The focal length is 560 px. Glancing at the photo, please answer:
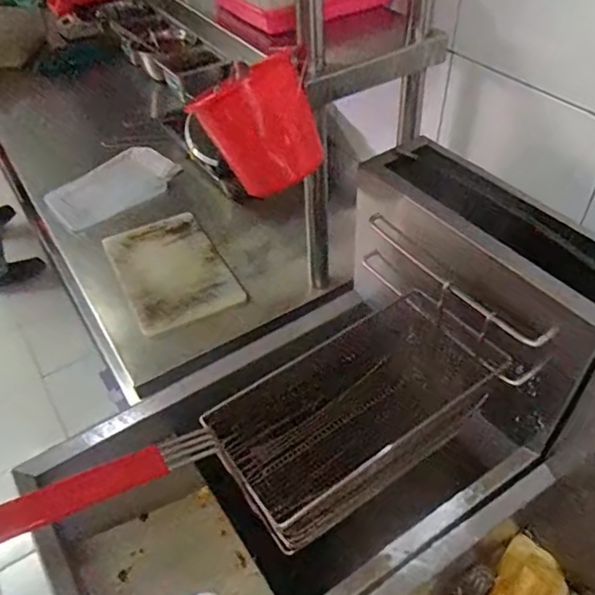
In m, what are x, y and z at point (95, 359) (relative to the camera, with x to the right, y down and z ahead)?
(-0.745, 0.230, 2.038)

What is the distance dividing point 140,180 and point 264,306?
46.8cm

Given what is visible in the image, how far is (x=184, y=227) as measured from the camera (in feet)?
3.669

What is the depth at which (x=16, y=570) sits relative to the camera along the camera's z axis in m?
1.483

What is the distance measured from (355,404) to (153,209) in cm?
67.5

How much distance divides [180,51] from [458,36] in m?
0.976

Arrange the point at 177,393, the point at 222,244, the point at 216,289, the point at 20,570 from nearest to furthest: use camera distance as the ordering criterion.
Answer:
the point at 177,393
the point at 216,289
the point at 222,244
the point at 20,570

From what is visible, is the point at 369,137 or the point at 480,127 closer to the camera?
the point at 480,127

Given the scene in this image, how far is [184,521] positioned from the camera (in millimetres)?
782

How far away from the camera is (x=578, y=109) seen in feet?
2.536

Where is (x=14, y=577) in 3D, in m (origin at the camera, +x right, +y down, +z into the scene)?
(-0.765, 0.756, 1.477)

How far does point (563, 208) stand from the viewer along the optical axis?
0.829 meters

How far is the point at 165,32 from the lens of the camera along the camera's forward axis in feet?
5.306

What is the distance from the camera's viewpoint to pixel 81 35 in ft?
6.278

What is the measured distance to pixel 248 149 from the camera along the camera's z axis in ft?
2.461

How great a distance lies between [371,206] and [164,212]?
0.544 m

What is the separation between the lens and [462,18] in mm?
850

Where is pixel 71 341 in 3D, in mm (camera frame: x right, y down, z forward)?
(-835, 163, 2041)

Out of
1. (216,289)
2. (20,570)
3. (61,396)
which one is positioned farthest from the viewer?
(61,396)

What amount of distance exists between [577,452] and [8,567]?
1480 millimetres

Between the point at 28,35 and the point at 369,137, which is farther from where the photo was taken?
the point at 28,35

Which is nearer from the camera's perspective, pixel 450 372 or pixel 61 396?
pixel 450 372

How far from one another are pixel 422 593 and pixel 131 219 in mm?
883
